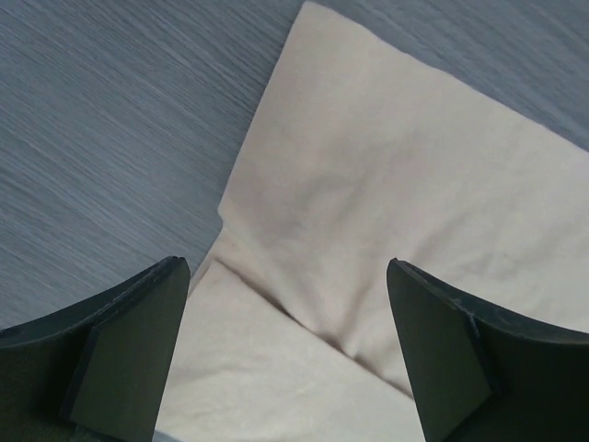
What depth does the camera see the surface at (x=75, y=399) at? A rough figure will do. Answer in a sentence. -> The distance between the lens and the surface at (x=75, y=399) is 7 centimeters.
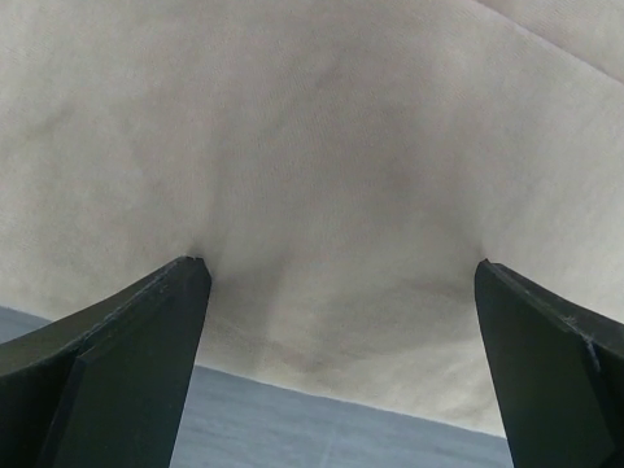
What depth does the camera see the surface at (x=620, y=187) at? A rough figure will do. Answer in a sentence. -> The distance between the lens and the surface at (x=620, y=187) is 15 centimeters.
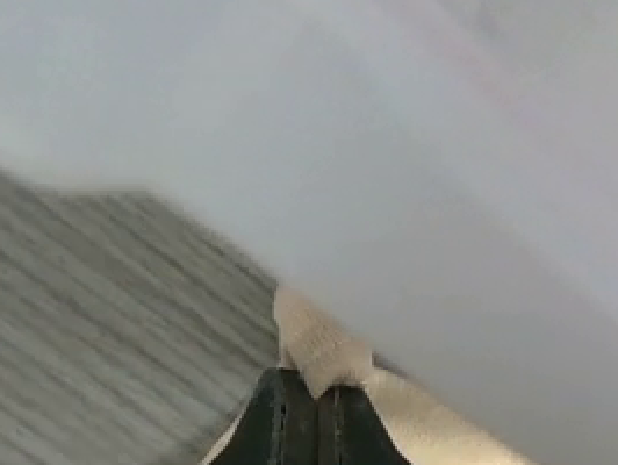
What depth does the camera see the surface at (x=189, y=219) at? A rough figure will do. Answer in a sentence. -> The distance between the lens and the surface at (x=189, y=219) is 15 centimeters.
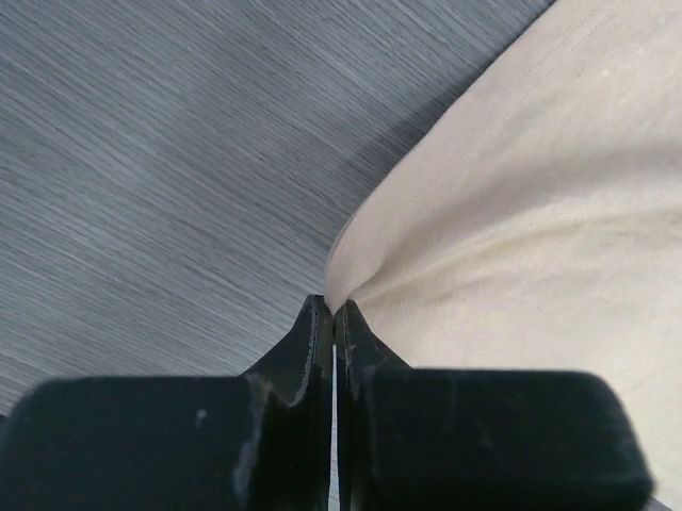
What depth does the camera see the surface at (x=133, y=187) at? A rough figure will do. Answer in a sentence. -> The distance between the lens and the surface at (x=133, y=187) is 19 centimeters.
